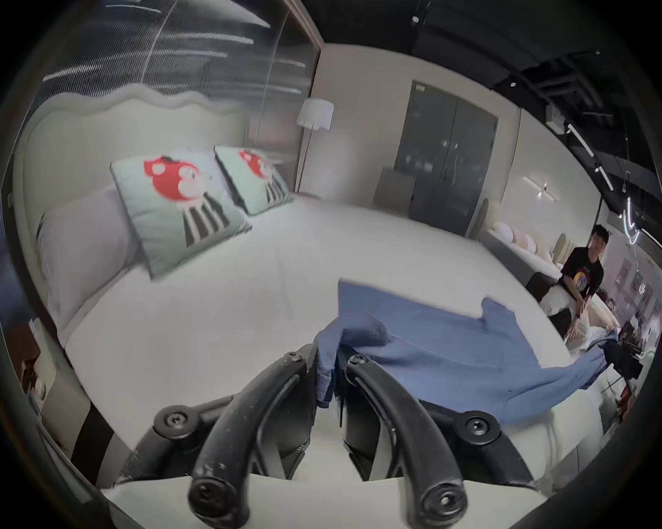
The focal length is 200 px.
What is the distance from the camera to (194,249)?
0.463 m

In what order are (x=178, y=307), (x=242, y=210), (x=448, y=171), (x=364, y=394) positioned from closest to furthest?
(x=364, y=394), (x=178, y=307), (x=242, y=210), (x=448, y=171)

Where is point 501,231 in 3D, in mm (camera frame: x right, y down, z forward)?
(2431, -474, 2087)

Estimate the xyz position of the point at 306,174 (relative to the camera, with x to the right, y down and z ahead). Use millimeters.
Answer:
(-368, -1339, 2707)

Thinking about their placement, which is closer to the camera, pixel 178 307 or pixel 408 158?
pixel 178 307

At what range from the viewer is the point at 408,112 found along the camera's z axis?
80.26 inches

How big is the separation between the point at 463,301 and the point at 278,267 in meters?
0.572

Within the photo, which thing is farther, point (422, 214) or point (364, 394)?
point (422, 214)

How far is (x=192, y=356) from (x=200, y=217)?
0.403 meters

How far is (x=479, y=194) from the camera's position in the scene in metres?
2.359

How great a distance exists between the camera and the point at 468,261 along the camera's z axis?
2.804 feet

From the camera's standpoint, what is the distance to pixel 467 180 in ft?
7.573

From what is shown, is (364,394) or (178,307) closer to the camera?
(364,394)

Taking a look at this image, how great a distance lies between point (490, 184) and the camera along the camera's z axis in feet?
7.294

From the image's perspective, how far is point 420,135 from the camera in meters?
2.172

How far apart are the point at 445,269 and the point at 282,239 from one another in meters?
0.642

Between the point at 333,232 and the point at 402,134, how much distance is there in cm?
239.7

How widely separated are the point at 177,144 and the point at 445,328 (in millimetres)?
1298

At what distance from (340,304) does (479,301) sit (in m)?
0.498

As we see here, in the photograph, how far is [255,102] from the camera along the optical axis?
46.82 inches

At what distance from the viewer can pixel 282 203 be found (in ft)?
3.371

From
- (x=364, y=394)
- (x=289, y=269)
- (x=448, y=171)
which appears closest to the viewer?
(x=364, y=394)

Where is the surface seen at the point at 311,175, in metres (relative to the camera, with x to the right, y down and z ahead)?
(-0.290, -1.318, 2.707)
